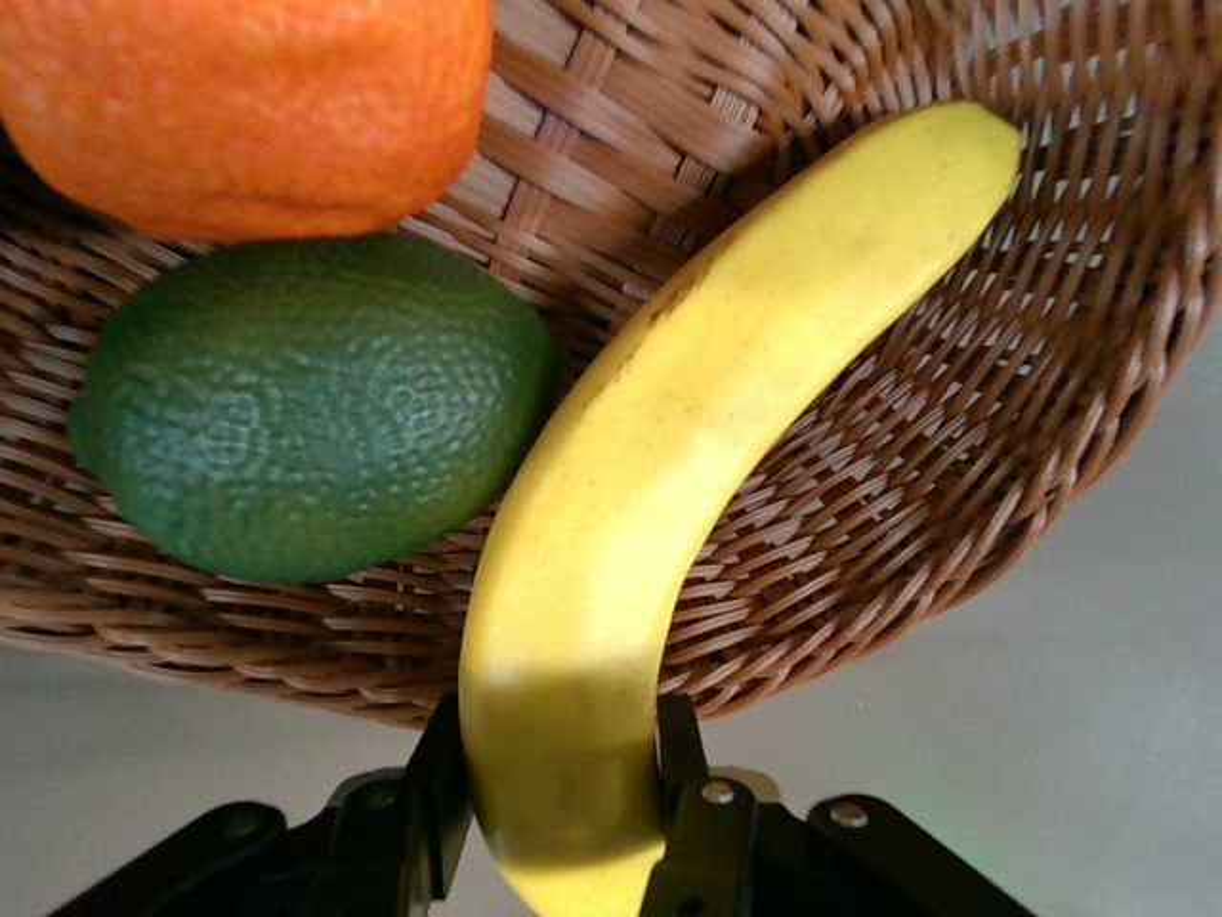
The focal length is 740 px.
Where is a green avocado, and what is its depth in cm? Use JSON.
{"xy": [308, 409], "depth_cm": 11.9}
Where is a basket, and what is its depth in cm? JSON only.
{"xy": [955, 480], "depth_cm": 16.7}
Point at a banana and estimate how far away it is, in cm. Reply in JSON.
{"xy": [688, 461], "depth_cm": 12.7}
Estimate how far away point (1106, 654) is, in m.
0.301
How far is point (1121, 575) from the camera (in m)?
0.280
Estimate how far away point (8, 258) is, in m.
0.143
